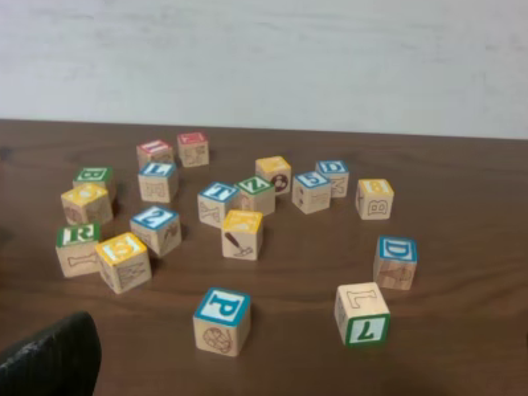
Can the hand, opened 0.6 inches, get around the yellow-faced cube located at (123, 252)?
No
